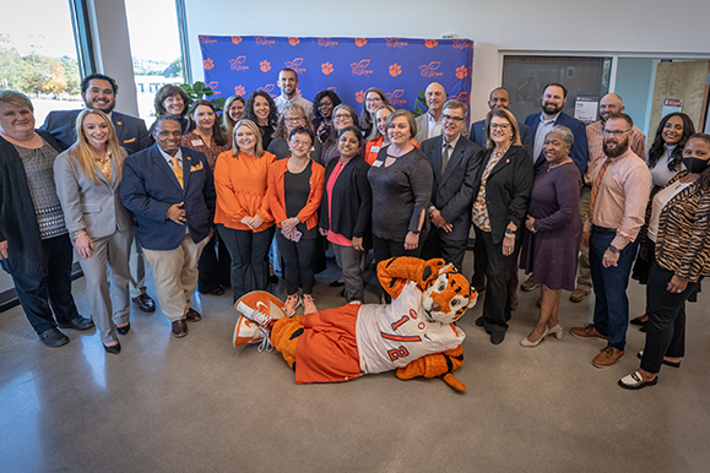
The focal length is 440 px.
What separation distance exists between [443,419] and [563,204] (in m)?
1.53

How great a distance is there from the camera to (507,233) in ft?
10.1

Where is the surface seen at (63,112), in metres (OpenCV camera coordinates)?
(-2.29, -0.98, 3.50)

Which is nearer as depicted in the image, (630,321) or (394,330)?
(394,330)

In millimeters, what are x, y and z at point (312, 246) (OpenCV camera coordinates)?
(-352, 86, 3660)

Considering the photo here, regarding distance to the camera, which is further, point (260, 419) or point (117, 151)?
point (117, 151)

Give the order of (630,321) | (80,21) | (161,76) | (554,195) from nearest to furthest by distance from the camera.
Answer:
(554,195) → (630,321) → (80,21) → (161,76)

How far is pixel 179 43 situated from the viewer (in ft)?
19.4

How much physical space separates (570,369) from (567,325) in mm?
669

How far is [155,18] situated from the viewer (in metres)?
5.54

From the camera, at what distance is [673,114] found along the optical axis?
10.7ft

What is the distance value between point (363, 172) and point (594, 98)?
11.6 ft

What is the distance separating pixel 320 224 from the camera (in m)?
3.59

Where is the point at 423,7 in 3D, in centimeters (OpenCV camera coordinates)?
(81, -270, 523)

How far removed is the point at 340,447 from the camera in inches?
93.2

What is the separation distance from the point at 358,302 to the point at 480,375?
3.34 ft

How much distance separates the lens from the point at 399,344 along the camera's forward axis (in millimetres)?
2764

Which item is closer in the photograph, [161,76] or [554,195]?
[554,195]

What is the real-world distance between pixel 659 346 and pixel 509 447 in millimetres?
1188

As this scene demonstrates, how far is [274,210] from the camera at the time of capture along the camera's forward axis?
11.5 ft

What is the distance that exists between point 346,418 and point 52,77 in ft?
14.4

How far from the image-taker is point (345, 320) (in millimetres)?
3017

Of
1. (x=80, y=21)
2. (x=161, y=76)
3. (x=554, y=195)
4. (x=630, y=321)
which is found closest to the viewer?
(x=554, y=195)
